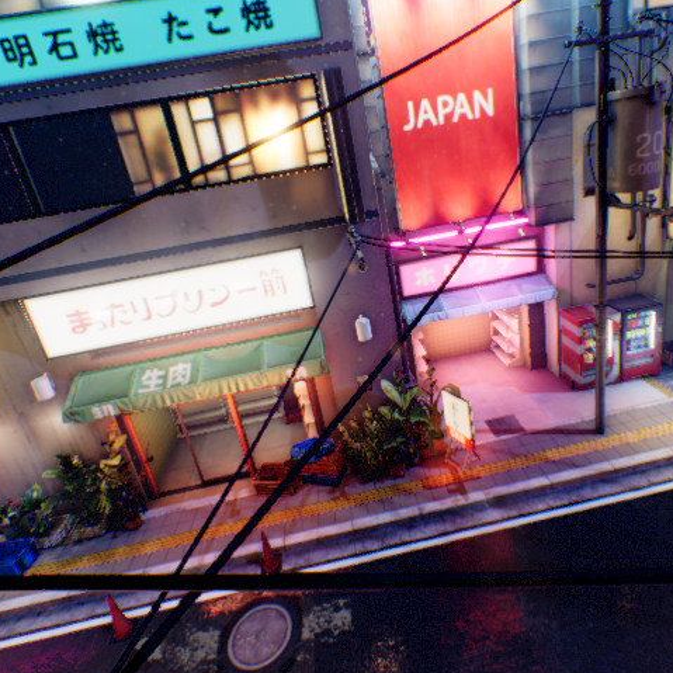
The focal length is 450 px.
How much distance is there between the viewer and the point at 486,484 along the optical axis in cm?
950

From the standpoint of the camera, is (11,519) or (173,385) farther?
(11,519)

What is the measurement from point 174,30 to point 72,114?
234cm

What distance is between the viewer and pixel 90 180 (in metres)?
8.89

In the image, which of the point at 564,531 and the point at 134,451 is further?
the point at 134,451

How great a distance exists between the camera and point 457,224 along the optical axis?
10.5 metres

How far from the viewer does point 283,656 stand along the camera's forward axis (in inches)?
297

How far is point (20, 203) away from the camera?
8.99 metres

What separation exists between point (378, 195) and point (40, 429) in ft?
29.0

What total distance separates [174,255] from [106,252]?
1.23 meters

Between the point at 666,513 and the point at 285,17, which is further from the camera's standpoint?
the point at 666,513

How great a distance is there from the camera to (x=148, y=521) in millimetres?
10732

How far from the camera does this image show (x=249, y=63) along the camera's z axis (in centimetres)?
765

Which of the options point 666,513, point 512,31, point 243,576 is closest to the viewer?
point 243,576

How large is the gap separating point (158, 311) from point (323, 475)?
5.05m

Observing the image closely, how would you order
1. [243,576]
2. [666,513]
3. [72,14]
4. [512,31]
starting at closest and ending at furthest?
[243,576], [72,14], [666,513], [512,31]

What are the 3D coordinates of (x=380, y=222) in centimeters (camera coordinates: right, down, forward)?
(90, -231, 882)

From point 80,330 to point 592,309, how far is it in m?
12.0

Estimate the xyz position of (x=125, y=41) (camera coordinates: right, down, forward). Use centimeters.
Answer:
(-347, -492, 740)

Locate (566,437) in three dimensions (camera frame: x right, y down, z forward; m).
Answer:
(5.36, 2.31, 10.22)

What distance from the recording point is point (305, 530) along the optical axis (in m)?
9.47

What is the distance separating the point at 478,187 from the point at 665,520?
768cm

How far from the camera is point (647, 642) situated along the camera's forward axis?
254 inches
